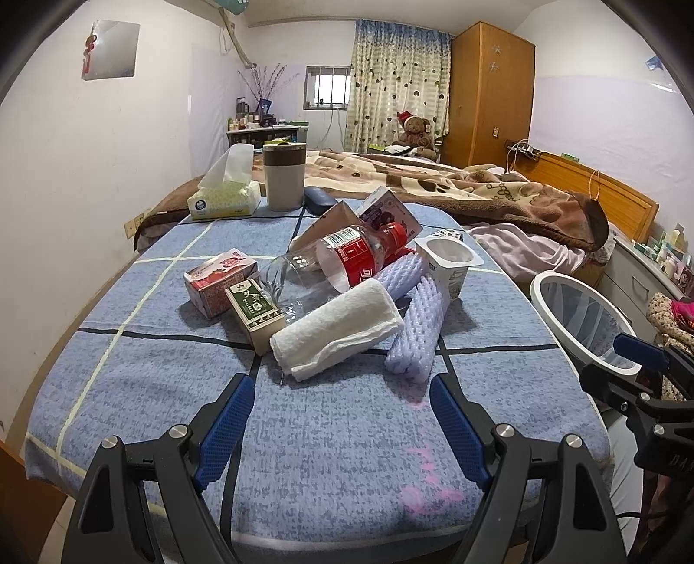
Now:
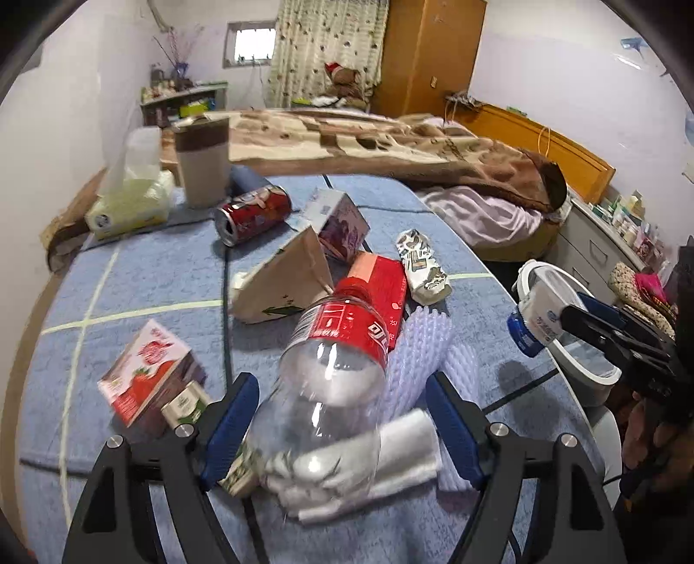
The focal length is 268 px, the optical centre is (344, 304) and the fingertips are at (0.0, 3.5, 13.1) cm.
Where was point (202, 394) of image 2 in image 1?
[255, 284]
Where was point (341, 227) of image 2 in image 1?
[384, 216]
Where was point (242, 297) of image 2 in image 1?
[296, 245]
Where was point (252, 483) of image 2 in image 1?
[271, 329]
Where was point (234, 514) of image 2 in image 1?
[243, 364]
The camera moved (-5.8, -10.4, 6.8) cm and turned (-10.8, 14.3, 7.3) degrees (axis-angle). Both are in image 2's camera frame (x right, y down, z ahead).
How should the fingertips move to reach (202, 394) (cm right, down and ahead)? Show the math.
In image 1: (255, 284)
Lens distortion: too large to triangulate
Depth by eye ~ 14.3 cm
Right of the camera ~ -8.8 cm
Down from the camera ~ 5.6 cm
From the fingertips = (right, down, depth) - fingertips = (-8.8, 5.6, 14.3) - (0.0, 3.5, 13.1) = (-8.8, 2.1, 1.2) cm
Would the fingertips close on that exact spot? no
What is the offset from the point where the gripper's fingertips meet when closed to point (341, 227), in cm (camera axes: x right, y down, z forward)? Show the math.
In image 1: (384, 216)
Lens distortion: small
With the camera's turn undone = (384, 216) rotated by (10.8, -14.3, -7.3) degrees = (301, 155)
Shift in y = 155 - 227 = -72 px
Pixels from centre = 155 - 304 = -149 px
Depth = (focal length * move down - pixels from centre * move ahead) / shift = (268 * (-10.4) - (-149) * 6.8) / (-72) = (-2787.2 - (-1013.2)) / (-72) = -1774 / (-72) = 24.6 cm
Right of the camera ~ -0.3 cm
Down from the camera ~ -7.4 cm
From the fingertips = (right, down, depth) - fingertips = (-0.3, -7.4, 24.6) - (0.0, 3.5, 13.1) = (-0.3, -10.9, 11.5) cm
Would the fingertips close on that exact spot? no
